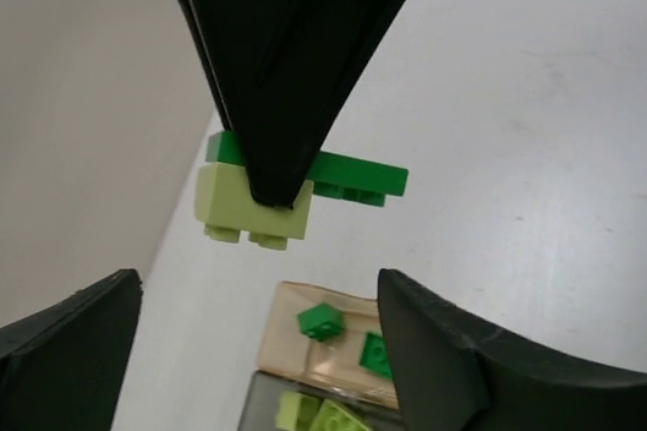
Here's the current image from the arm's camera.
From the wrist camera's view, if the gripper slides right, is it moving away from or toward the dark green lego located at x=321, y=323?
Answer: toward
After exchanging the positions of the pale yellow-green lego located at x=225, y=205 and the dark green lego located at x=321, y=323, would the camera see the dark green lego located at x=321, y=323 as the nearer of the two?
Answer: yes
